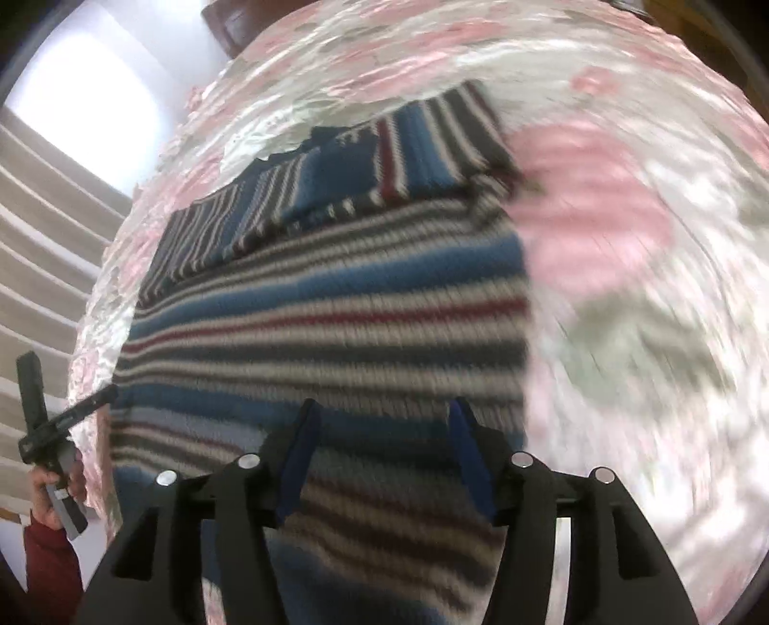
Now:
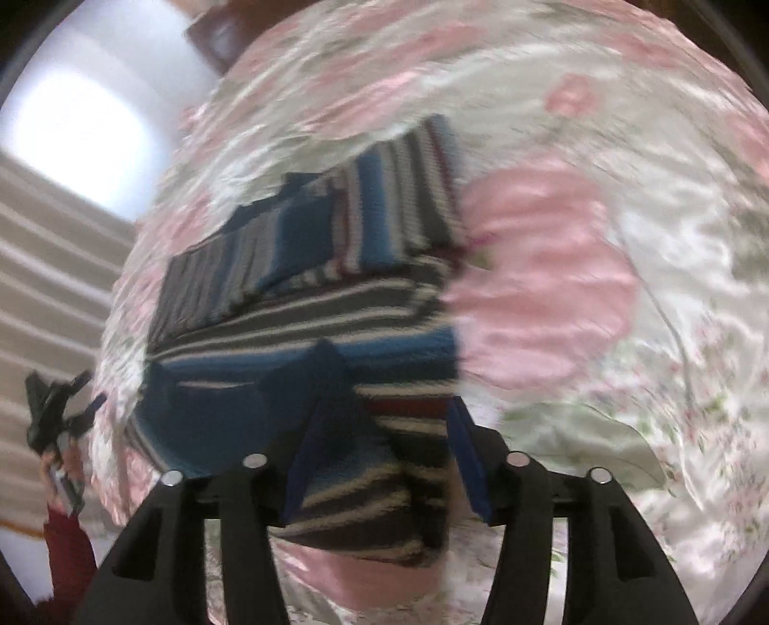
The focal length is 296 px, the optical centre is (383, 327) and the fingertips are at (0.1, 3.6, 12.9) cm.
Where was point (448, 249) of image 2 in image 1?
[504, 172]
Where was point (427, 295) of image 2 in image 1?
[489, 207]
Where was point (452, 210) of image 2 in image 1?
[504, 143]
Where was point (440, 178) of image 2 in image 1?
[489, 121]
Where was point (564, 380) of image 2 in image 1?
[624, 283]
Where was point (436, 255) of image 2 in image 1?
[493, 176]
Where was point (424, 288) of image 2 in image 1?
[485, 201]
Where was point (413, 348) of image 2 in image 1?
[476, 254]
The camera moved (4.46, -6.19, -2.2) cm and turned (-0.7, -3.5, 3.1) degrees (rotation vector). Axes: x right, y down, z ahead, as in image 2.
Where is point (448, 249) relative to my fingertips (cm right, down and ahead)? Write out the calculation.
Same point in image 1: (504, 172)
Lens distortion: too large to triangulate
Estimated depth ≈ 18.7 cm
Right of the camera ≈ 4.2 cm
Down from the camera ≈ -5.1 cm
From the fingertips = (right, down, depth) − fingertips = (4.2, -5.1, 18.7) − (0.1, 3.6, 12.9) = (4.1, -8.7, 5.8) cm
Would the fingertips close on that exact spot? no
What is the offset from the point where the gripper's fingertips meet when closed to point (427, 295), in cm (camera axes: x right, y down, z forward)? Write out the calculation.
Same point in image 1: (489, 207)
Lens distortion: too large to triangulate
Estimated depth ≈ 18.8 cm
Right of the camera = (x − centre x) × depth / focal length = (427 − 383) × 18.8 / 296 = 2.8 cm
Down from the camera = (y − centre y) × depth / focal length = (295 − 327) × 18.8 / 296 = -2.0 cm
From the fingertips = (right, down, depth) − fingertips = (2.8, -2.0, 18.8) − (0.1, 3.6, 12.9) = (2.7, -5.6, 5.9) cm
Would the fingertips close on that exact spot? no
